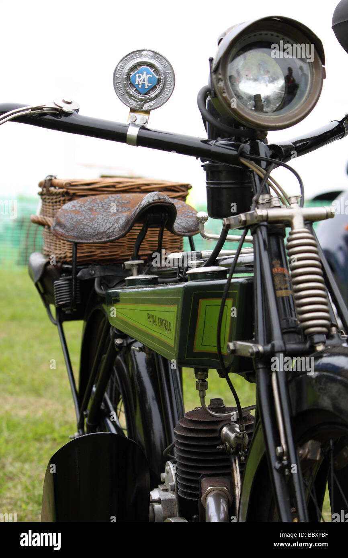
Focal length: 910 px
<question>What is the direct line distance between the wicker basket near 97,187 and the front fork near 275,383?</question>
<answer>Roughly 1.15 metres</answer>
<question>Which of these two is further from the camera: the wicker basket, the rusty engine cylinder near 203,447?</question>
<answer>The wicker basket</answer>
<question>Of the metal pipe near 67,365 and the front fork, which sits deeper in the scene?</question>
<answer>The metal pipe</answer>
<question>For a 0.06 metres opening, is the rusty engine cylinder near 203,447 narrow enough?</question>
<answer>No</answer>
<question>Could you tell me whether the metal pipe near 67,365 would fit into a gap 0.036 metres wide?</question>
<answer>Yes</answer>
